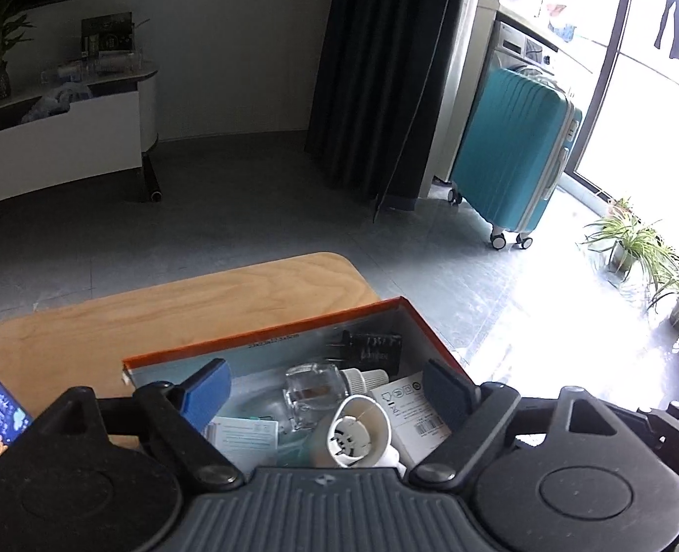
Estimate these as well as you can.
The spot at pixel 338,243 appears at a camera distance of 111.4 centimetres.
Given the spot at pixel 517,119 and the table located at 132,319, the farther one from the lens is the spot at pixel 517,119.
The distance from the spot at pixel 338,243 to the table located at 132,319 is 85.8 centimetres.
